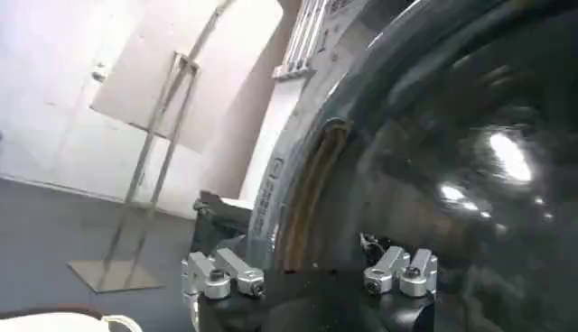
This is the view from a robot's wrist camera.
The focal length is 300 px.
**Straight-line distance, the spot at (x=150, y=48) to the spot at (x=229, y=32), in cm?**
37.5 centimeters

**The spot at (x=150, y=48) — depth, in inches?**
48.7 inches

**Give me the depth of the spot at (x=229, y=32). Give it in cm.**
140.4 centimeters

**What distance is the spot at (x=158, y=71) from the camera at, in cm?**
128.9 centimeters

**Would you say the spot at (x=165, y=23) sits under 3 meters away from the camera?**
Yes

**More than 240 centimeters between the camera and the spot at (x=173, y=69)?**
No

